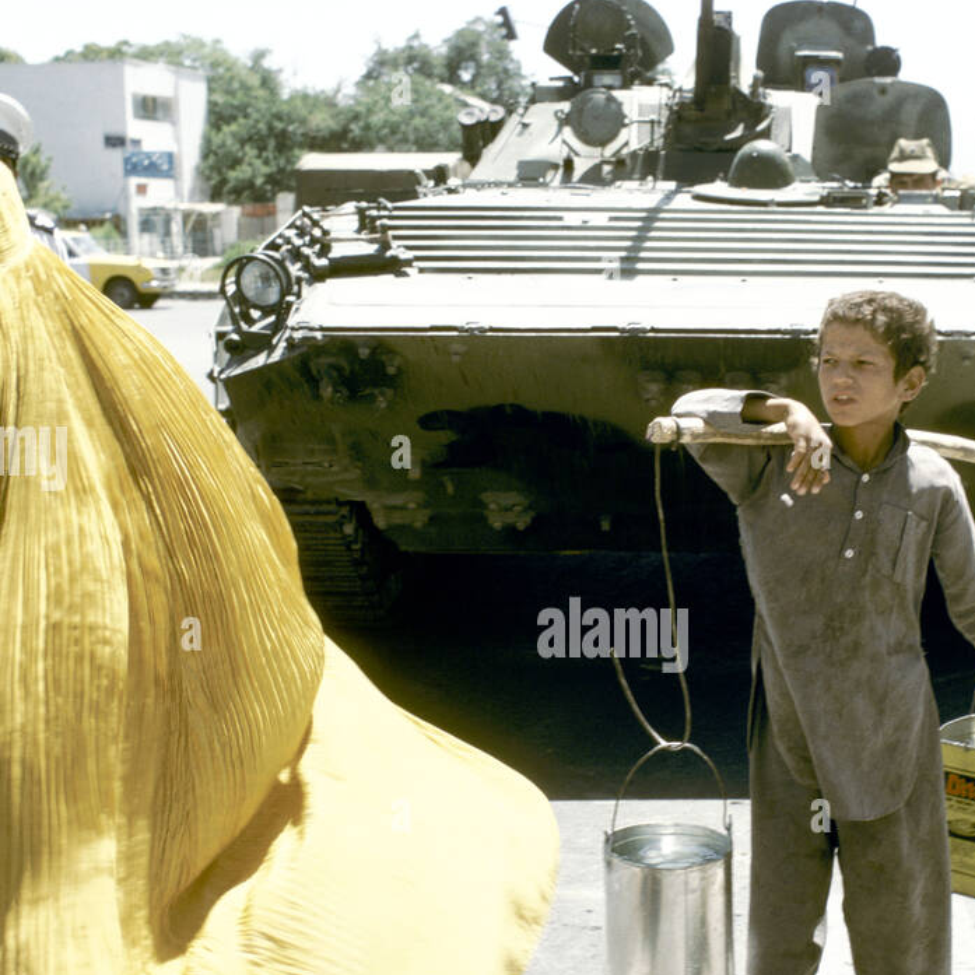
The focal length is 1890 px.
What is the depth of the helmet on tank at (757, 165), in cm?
750.0
